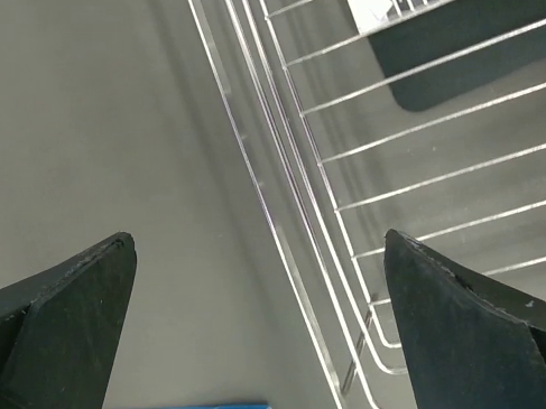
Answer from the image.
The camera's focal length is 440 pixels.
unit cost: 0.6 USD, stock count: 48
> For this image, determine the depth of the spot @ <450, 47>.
252 millimetres
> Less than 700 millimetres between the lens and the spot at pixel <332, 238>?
yes
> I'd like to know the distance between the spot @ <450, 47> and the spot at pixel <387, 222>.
110 millimetres
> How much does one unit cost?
One unit costs 0.6 USD.
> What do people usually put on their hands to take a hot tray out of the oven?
oven mitts
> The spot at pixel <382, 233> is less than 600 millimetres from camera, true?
yes
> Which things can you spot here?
wire rack, dark flat object, gripper fingers, blue edge, grey surface
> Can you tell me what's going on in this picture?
Two dark gripper fingers reach over a plain grey surface, with a white wire rack on the right and a dark flat object near the top corner.
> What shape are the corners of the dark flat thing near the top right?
The corner that can be seen is rounded.
